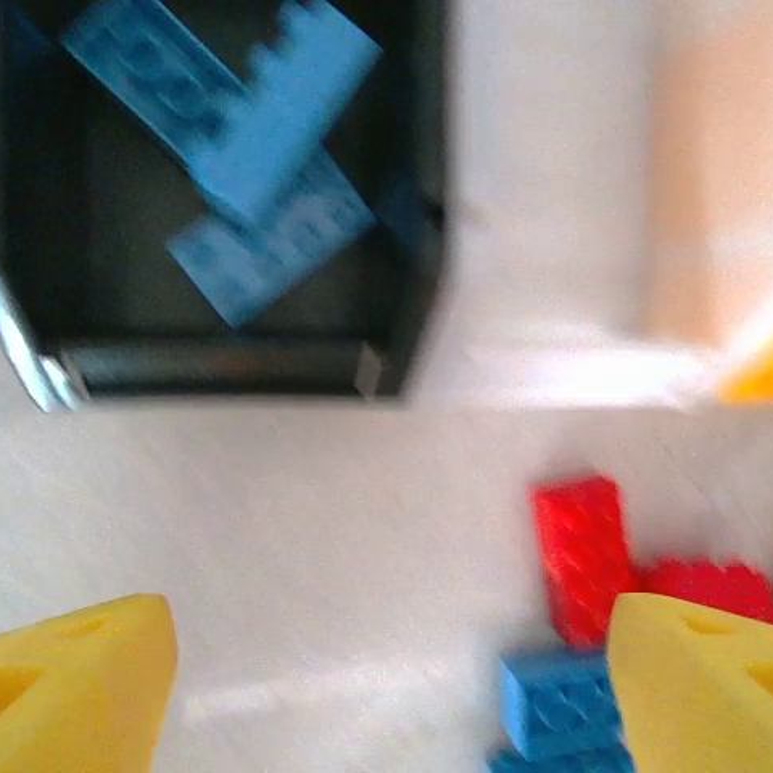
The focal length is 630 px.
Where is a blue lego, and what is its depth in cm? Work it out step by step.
Position in the image: (305, 84)
Edges: (250, 91), (321, 139)
Size in the image = sqrt((321 - 250)^2 + (139 - 91)^2) = 86 px
True size: about 2.4 cm
Depth = focal length * true size / size in the image = 630 * 2.4 / 86 = 17.6 cm
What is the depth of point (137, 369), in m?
0.191
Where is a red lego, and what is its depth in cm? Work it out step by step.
Position in the image: (583, 548)
Edges: (573, 482), (602, 645)
Size in the image = sqrt((602 - 573)^2 + (645 - 482)^2) = 166 px
True size: about 6.7 cm
Depth = focal length * true size / size in the image = 630 * 6.7 / 166 = 25.4 cm
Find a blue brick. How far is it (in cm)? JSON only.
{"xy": [559, 696], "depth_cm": 25.3}
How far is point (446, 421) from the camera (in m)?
0.256
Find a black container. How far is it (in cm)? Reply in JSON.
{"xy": [76, 200], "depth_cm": 20.8}
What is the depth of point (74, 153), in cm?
20.6
